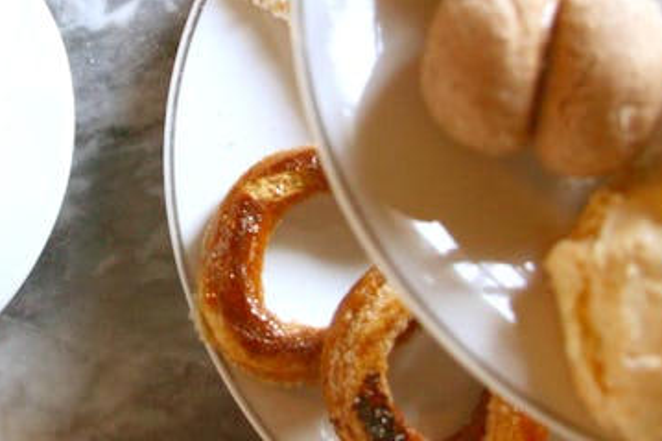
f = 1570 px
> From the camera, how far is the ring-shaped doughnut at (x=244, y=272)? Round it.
17 inches
